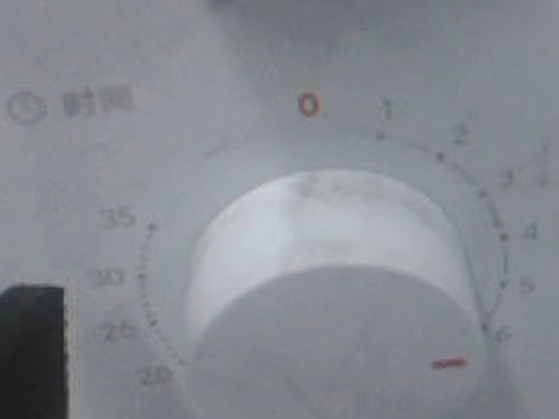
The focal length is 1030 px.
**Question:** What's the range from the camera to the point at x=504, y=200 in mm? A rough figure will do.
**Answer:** I'd say 132 mm.

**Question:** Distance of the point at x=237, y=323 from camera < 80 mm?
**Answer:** No.

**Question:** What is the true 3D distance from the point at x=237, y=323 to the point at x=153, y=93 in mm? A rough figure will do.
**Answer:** 28 mm or so.

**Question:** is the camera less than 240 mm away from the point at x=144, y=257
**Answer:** Yes.

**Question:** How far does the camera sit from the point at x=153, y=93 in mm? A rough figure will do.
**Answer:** 121 mm or so.

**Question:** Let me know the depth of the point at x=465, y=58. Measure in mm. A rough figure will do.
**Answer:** Its depth is about 118 mm.

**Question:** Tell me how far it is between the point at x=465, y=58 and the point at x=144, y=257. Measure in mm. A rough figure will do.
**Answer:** Estimated: 49 mm.

